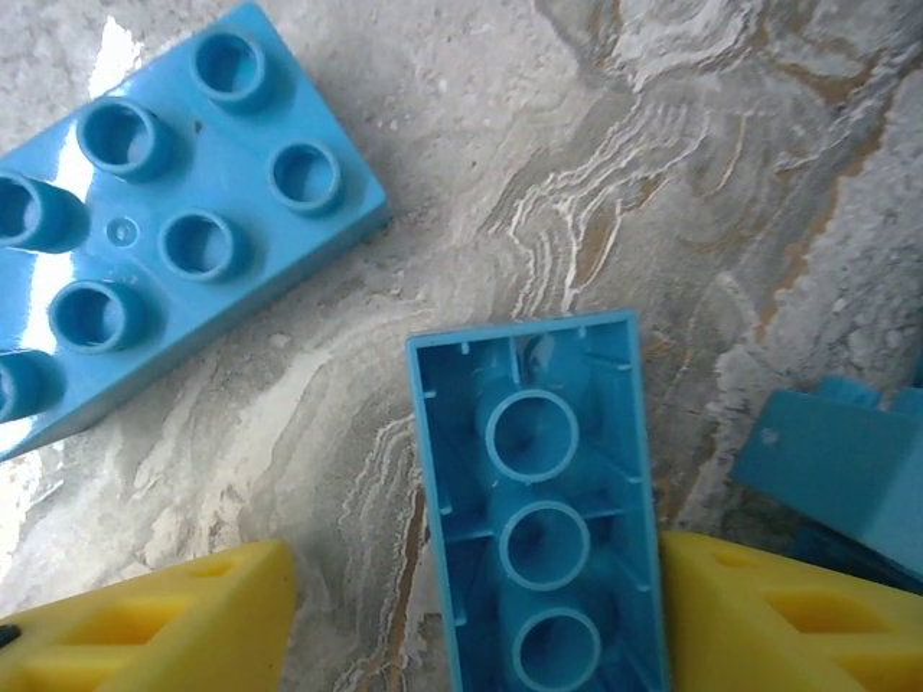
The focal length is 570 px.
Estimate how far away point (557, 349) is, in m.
0.09
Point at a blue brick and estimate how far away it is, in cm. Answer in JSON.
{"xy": [838, 457], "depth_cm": 8.5}
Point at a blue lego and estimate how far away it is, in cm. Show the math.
Location: (530, 410)
Opposite edges: (430, 524), (651, 500)
Apparent span = sqrt((651 - 430)**2 + (524 - 500)**2) = 222 px
Real span ~ 3.1 cm
Depth = focal length * real span / apparent span = 570 * 3.1 / 222 = 8.0 cm
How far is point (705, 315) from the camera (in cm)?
10.3
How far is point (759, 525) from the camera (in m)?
0.11
